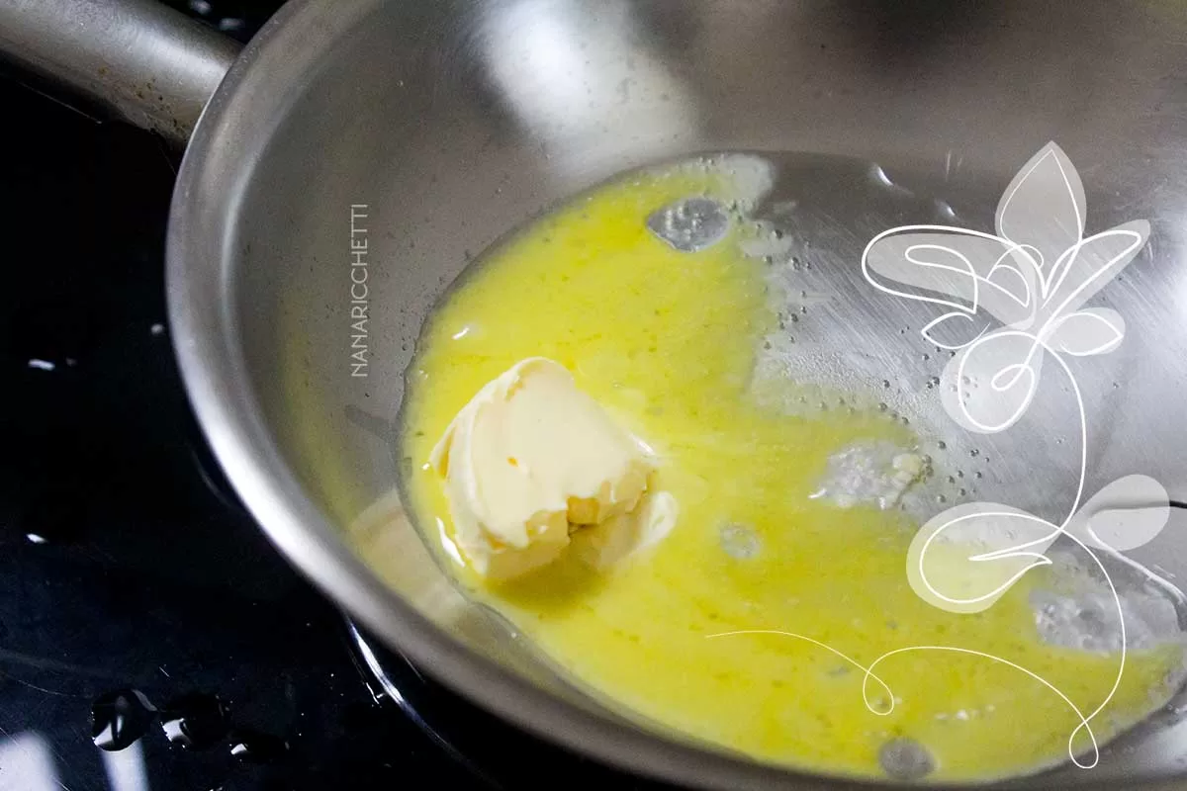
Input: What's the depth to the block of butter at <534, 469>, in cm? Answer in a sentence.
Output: The estimated depth of the block of butter at <534, 469> from the camera is 36.8 cm.
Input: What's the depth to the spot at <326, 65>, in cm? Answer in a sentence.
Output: The estimated depth of the spot at <326, 65> from the camera is 40.9 cm.
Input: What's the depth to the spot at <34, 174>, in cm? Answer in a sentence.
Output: The estimated depth of the spot at <34, 174> from the camera is 47.0 cm.
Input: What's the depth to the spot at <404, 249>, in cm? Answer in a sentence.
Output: The estimated depth of the spot at <404, 249> from the camera is 43.0 cm.
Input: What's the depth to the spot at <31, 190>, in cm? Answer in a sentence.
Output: The estimated depth of the spot at <31, 190> from the camera is 46.6 cm.
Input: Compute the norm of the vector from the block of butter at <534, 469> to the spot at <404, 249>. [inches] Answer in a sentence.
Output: Going straight from the block of butter at <534, 469> to the spot at <404, 249> covers 3.4 in.
